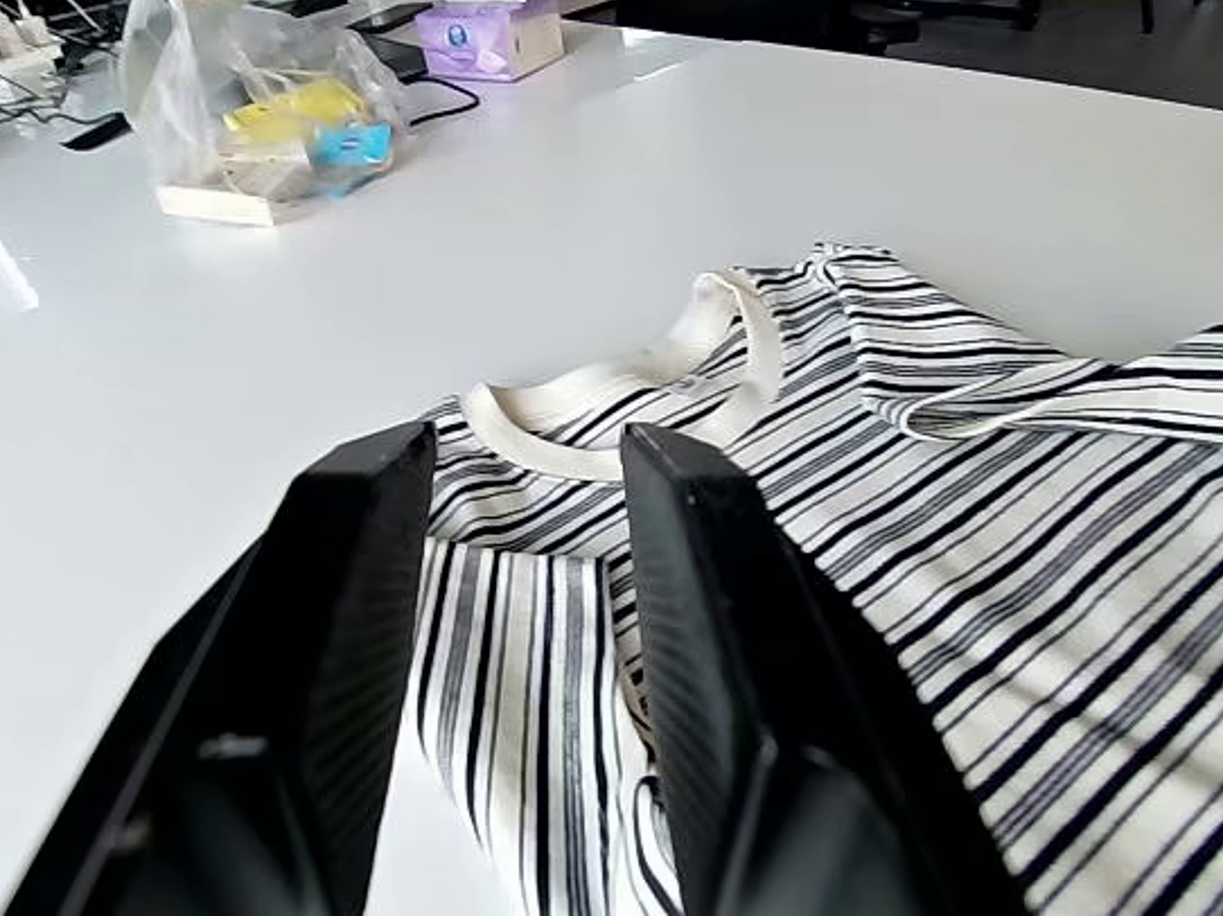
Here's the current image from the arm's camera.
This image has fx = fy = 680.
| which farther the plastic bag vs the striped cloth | The plastic bag. |
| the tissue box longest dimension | 148 mm. |
